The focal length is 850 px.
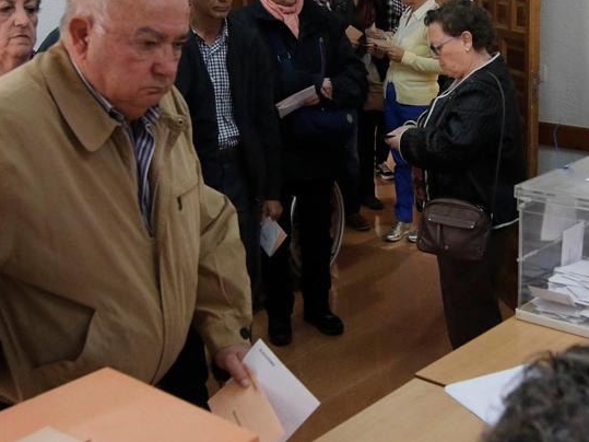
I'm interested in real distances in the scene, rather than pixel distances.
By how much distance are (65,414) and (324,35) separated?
2929mm

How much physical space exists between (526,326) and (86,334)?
113cm

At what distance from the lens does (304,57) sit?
12.1ft

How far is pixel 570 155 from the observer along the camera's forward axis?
449 centimetres

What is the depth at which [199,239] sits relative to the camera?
5.80 feet

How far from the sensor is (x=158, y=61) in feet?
4.87

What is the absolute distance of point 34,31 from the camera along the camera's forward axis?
240 cm

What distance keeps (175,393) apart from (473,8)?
5.56 ft

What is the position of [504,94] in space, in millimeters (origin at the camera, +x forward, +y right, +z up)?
(2842, 720, 434)

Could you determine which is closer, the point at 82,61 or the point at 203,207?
the point at 82,61

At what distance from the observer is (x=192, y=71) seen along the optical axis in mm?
2946

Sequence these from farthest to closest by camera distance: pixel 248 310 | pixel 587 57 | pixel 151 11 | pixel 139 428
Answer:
pixel 587 57 > pixel 248 310 > pixel 151 11 > pixel 139 428

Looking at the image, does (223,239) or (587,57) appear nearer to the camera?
(223,239)

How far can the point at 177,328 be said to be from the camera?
1636 mm

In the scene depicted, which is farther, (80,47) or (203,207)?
(203,207)

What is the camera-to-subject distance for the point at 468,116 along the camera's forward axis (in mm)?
2820

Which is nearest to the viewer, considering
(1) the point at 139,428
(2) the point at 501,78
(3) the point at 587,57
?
(1) the point at 139,428

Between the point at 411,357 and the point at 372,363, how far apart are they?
18 cm

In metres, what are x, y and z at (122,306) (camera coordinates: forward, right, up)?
(1.52, -0.29, -0.15)

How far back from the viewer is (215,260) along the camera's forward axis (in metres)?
1.84

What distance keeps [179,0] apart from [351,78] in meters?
2.38

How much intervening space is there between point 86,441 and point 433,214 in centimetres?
201

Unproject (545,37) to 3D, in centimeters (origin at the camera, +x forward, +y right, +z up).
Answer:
(448, 137, 100)
